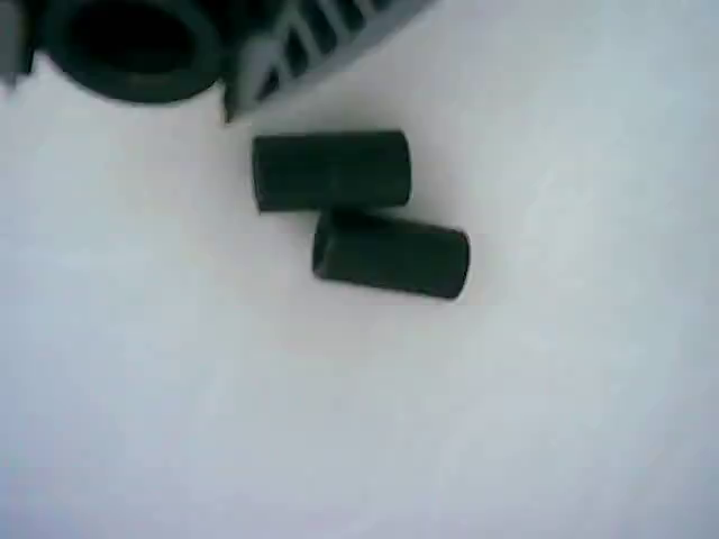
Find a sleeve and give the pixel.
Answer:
(129, 46)

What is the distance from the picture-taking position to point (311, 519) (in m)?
0.225

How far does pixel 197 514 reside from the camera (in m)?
0.227

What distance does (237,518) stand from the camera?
0.226 m
